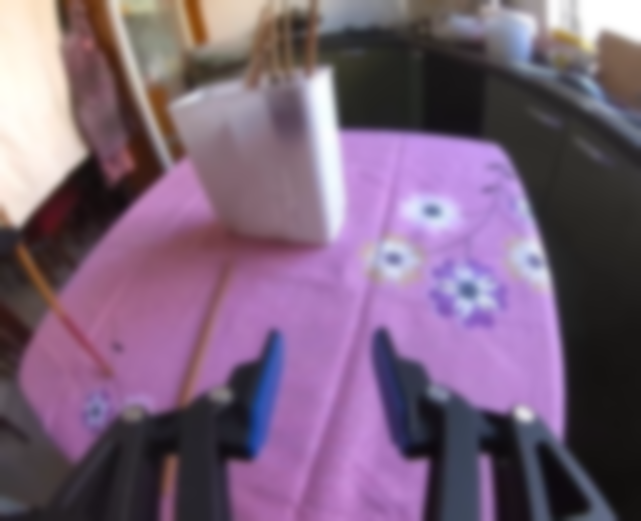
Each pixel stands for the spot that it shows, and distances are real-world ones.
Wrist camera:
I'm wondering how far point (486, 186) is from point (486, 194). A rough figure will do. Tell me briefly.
Straight-line distance, point (486, 194) to point (486, 186): 20 mm.
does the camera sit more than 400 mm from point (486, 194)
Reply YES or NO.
NO
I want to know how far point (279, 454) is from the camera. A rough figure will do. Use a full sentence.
Seen from the camera, point (279, 454) lies at a depth of 160 mm.
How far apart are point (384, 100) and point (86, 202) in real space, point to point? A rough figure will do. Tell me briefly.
Point (384, 100) and point (86, 202) sit about 2110 mm from each other.
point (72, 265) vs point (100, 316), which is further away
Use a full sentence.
Between point (100, 316) and point (72, 265), the one that lies farther from the camera is point (72, 265).
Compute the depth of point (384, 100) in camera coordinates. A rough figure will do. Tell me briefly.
The distance from the camera to point (384, 100) is 1608 mm.
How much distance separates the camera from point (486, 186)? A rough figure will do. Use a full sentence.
The distance between the camera and point (486, 186) comes out to 321 mm.
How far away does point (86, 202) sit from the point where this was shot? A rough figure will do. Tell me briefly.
The camera is separated from point (86, 202) by 1553 mm.
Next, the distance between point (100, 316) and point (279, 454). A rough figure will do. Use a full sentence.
Measured in 3D, the distance from point (100, 316) to point (279, 454) is 258 mm.
